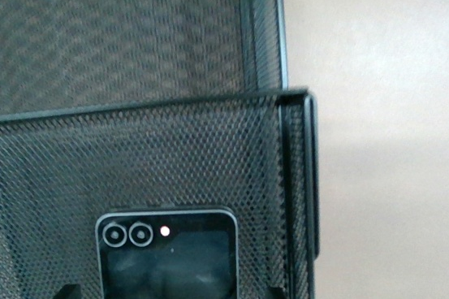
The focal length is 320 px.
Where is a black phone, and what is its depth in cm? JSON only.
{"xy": [168, 262], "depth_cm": 16.0}
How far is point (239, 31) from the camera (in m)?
0.270
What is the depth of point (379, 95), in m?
0.283
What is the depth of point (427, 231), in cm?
31.0
